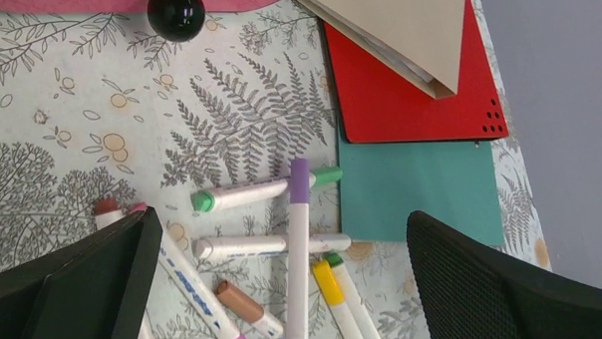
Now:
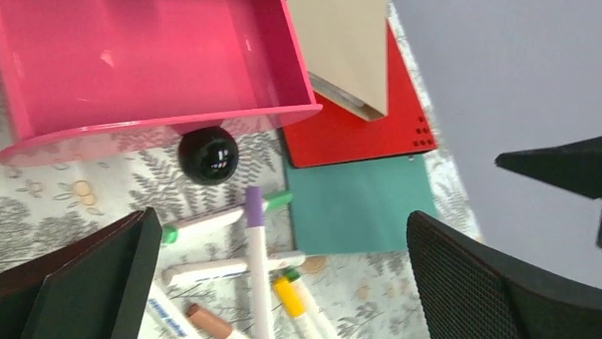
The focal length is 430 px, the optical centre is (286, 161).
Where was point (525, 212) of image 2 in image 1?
[598, 218]
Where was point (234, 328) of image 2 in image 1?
[266, 311]
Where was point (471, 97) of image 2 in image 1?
[551, 83]
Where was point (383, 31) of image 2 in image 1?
[461, 0]
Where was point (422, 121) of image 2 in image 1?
[494, 104]
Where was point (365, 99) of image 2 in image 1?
[434, 73]
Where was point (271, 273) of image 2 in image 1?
[312, 256]
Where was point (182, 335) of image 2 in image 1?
[209, 313]
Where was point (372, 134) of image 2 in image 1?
[437, 113]
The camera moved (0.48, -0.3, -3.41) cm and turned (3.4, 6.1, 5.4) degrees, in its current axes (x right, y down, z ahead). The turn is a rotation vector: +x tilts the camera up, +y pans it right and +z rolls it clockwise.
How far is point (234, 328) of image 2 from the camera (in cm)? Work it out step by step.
Same point in image 1: (266, 311)
Lens distortion: small
Corrected for the turn = (266, 311) rotated by (-3.4, -6.1, -5.4) degrees = (235, 345)
Parallax in y = 345 - 328 = 17 px
Pixels from centre = 345 - 161 = 184 px
Depth = (focal length * move down - pixels from centre * move ahead) / parallax = (430 * (-0.3) - 184 * (-3.41)) / 17 = (-129 - (-627.44)) / 17 = 498.44 / 17 = 29.3 cm
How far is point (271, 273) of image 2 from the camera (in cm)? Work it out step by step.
Same point in image 1: (312, 256)
Lens distortion: small
Corrected for the turn = (312, 256) rotated by (-3.4, -6.1, -5.4) degrees = (276, 282)
Parallax in y = 282 - 273 = 9 px, too small to triangulate
Depth: about 33.4 cm
